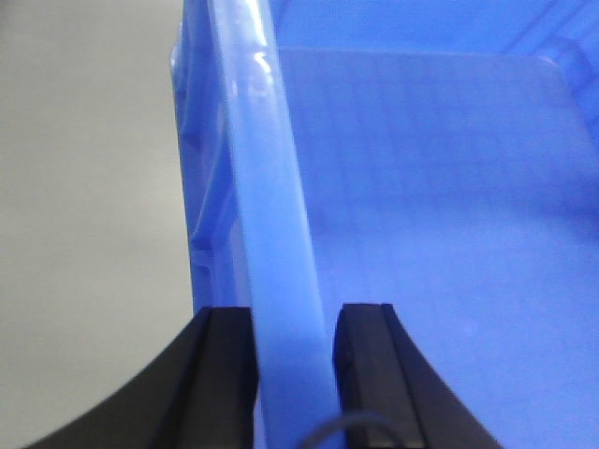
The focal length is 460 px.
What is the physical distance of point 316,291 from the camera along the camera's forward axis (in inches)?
4.29

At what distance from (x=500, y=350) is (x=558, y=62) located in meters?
0.232

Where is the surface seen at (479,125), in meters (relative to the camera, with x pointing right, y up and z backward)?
(0.144, 0.059, -0.350)

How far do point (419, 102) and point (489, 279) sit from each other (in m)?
0.136

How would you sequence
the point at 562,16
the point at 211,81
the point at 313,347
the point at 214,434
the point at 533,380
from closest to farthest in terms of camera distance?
1. the point at 214,434
2. the point at 313,347
3. the point at 211,81
4. the point at 533,380
5. the point at 562,16

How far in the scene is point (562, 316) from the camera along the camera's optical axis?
0.312 meters

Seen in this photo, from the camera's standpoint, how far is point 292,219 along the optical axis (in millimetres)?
115

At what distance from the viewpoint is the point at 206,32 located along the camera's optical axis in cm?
16.9

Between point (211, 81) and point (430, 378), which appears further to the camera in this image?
point (211, 81)

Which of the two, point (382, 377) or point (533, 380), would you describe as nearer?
point (382, 377)

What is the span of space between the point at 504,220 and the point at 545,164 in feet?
0.239

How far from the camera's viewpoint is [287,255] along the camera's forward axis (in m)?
0.110

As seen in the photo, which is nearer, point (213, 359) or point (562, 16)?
point (213, 359)

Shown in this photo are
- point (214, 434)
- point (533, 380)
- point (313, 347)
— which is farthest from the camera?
point (533, 380)

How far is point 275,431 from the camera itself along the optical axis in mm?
92

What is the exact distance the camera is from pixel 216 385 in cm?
8.1

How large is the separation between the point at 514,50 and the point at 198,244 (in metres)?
0.259

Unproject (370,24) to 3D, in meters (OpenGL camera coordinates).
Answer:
(0.055, 0.121, -0.312)

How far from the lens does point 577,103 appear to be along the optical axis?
376mm

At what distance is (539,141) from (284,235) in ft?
1.037

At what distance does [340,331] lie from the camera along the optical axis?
10.1cm

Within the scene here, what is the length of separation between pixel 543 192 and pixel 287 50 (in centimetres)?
21.5

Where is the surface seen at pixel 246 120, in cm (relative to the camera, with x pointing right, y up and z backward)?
(-0.9, 1.7, -9.5)
